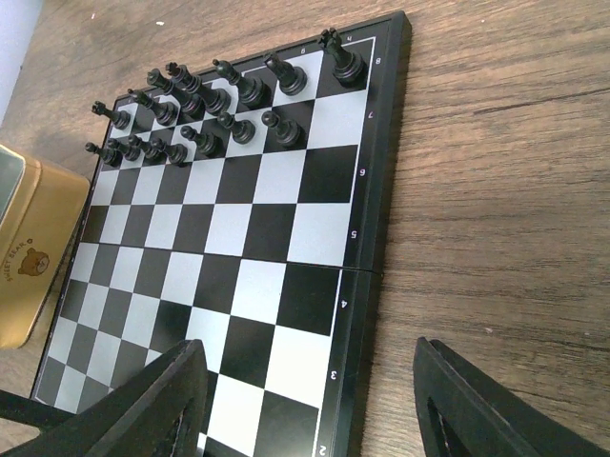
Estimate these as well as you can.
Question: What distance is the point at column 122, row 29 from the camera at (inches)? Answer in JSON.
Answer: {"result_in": 16.8}

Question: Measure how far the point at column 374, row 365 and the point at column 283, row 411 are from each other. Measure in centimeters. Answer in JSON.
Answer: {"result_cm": 4.8}

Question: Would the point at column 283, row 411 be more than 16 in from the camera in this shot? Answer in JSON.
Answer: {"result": false}

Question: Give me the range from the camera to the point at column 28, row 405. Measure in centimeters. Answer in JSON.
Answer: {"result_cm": 20.4}

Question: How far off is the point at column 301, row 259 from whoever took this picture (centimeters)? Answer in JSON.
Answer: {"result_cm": 19.1}

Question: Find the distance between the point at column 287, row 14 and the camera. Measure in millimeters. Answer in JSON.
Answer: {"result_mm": 273}

